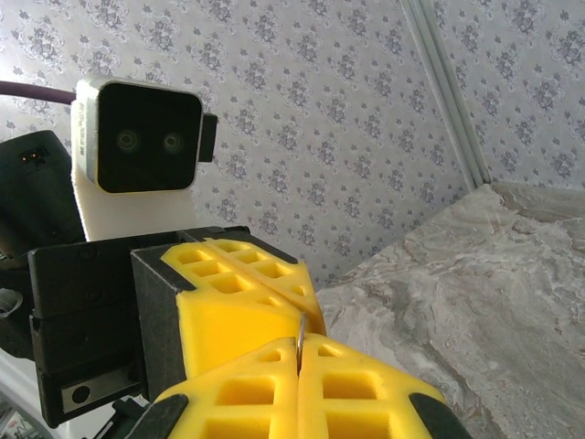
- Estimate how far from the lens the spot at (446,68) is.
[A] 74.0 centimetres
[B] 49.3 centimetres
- [A]
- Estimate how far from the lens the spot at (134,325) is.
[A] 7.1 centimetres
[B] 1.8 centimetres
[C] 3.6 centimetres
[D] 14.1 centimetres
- [D]
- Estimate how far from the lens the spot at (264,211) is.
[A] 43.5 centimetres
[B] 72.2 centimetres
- [B]
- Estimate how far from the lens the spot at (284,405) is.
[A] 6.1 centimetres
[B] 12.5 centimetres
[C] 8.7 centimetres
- [A]
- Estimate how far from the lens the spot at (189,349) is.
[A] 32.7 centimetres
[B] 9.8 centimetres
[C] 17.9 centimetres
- [B]
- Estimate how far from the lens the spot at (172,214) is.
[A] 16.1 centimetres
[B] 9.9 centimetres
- [A]
